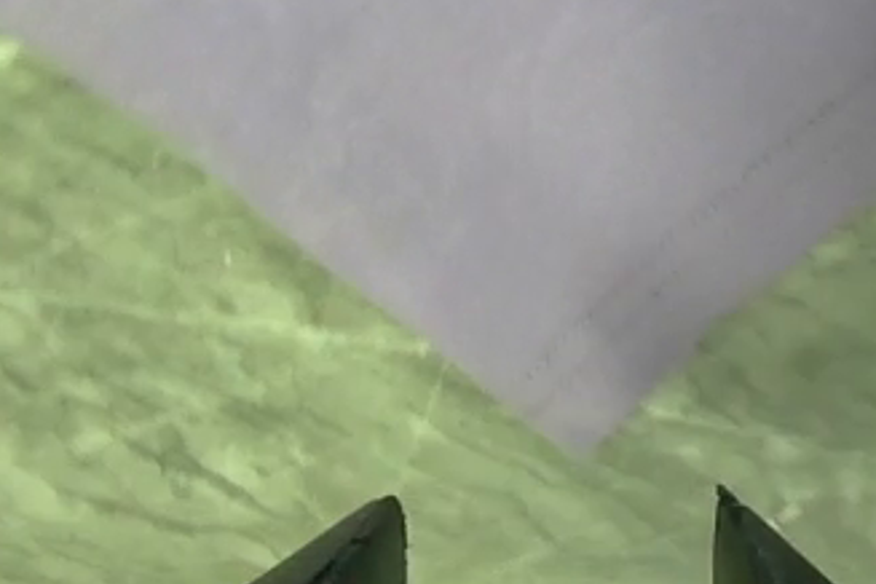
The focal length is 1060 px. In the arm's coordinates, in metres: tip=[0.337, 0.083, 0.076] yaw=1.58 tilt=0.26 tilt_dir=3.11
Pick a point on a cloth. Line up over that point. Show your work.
Cloth: pixel (555, 38)
Going straight down, the gripper lands at: (563, 294)
Offset right in the picture ≈ -0.001 m
Offset up in the picture ≈ 0.049 m
Picture right, in the arm's axes = (cos(yaw), sin(yaw)) = (cos(1.58), sin(1.58)) = (-0.009, 1.000)
Picture up, in the arm's axes = (-sin(yaw), cos(yaw)) = (-1.000, -0.009)
Move = offset right × picture right + offset up × picture up = -0.001 × (-0.009, 1.000) + 0.049 × (-1.000, -0.009) = (-0.049, -0.001) m
Goal = tip + move = (0.337, 0.083) + (-0.049, -0.001) = (0.288, 0.082) m
Distance to move = √((-0.049)² + (-0.001)²) = 0.049 m
Lined up before moving (within 0.02 m)? 0.049 ≥ 0.02, so no
